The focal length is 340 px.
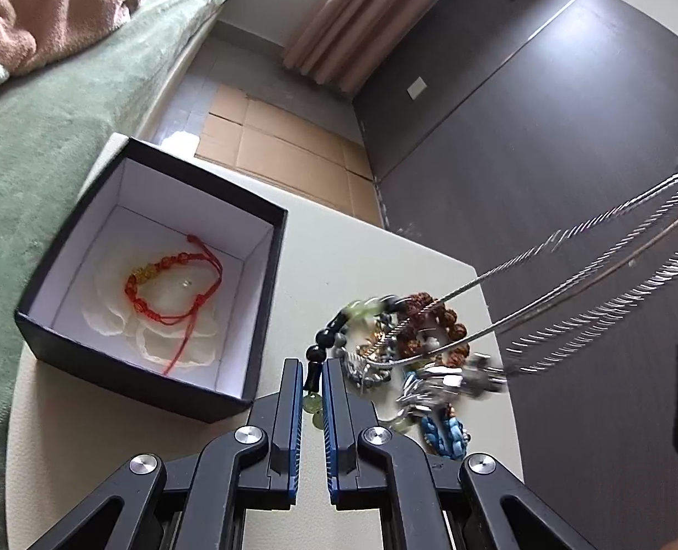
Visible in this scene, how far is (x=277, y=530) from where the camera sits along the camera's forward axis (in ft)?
0.492

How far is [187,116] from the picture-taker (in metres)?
0.913

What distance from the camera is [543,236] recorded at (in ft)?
2.283

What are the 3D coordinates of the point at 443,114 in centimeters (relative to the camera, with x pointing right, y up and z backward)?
(37.8, 56.7, -107.3)

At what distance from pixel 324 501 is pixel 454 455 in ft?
0.398

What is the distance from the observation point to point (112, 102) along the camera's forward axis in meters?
0.229

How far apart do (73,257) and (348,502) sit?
163 millimetres

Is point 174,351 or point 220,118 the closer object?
point 174,351

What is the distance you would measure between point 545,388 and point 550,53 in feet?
3.048

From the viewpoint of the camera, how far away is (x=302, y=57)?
133.5cm

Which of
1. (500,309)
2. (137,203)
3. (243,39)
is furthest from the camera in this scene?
(243,39)

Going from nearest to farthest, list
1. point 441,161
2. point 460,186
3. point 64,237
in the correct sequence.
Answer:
point 64,237 < point 460,186 < point 441,161

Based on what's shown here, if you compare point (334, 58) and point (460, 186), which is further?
point (334, 58)

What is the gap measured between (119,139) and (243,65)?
4.441 feet

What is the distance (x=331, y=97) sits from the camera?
155.7 centimetres

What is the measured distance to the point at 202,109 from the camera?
3.181 feet

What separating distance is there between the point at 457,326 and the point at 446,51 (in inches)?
50.25

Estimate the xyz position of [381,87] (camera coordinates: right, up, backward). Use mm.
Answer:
(222, 902, -1454)

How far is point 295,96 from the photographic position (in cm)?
135.4

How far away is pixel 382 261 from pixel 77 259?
0.259 m

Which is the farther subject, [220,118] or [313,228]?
[220,118]

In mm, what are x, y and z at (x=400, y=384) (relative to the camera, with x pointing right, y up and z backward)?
(51, -89, -264)

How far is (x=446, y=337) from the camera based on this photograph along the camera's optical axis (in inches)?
12.87
